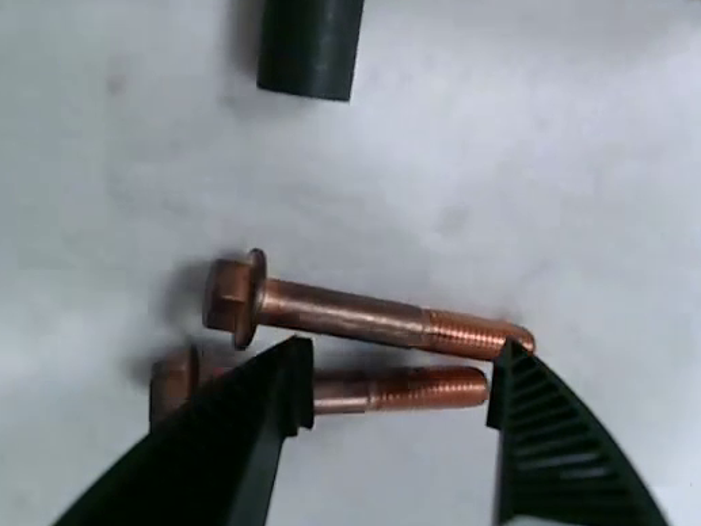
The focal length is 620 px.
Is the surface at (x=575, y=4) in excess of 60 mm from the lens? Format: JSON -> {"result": true}
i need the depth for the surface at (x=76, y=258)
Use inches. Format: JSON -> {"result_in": 4.8}
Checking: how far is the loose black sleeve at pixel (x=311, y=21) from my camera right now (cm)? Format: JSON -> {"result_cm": 10.8}
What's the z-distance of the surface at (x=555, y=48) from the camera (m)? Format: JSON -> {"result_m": 0.130}
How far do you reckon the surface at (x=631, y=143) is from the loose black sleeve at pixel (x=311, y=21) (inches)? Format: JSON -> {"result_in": 3.0}
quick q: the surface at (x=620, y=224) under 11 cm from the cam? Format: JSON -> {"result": false}
